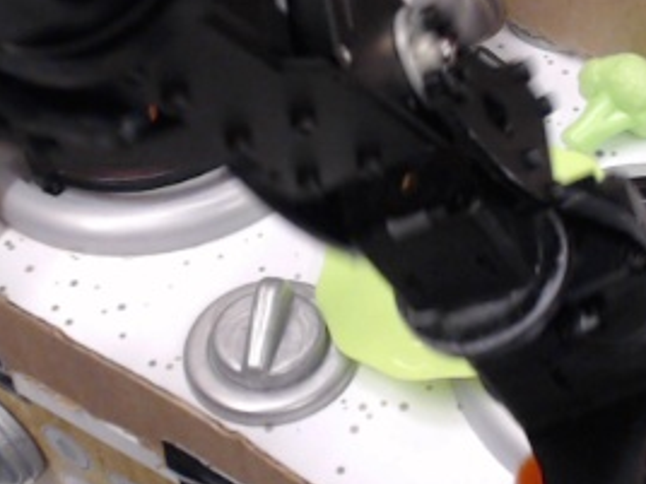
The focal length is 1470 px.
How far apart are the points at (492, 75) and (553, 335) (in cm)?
5.9
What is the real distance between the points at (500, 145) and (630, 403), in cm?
8.5
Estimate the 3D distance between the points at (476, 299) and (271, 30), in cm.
10.7
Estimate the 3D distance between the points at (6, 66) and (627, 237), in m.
0.150
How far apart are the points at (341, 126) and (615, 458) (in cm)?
13.0
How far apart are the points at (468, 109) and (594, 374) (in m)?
0.084
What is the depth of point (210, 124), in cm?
22.0
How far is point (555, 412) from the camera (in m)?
0.331
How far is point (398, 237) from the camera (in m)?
0.287
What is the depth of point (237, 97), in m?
0.214
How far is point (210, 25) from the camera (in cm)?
19.3
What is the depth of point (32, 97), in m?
0.194
